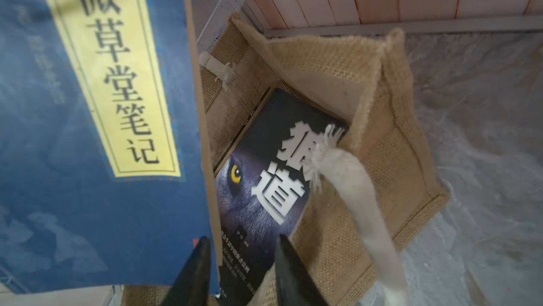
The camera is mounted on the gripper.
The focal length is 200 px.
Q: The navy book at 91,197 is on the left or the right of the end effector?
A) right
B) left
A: B) left
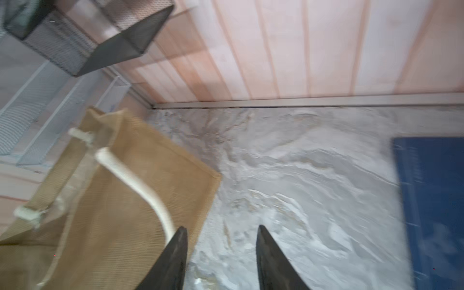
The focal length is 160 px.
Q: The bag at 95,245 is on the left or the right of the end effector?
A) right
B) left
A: B) left
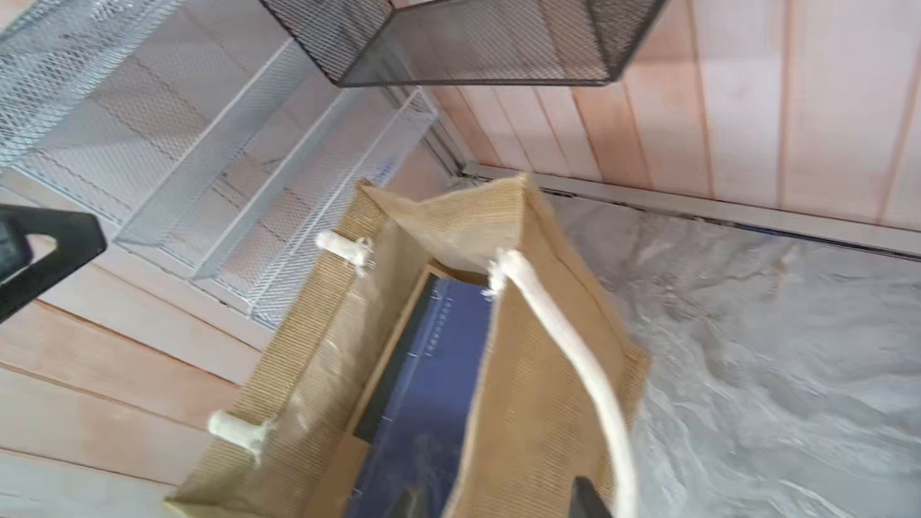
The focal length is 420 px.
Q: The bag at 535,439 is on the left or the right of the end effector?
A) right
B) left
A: A) right
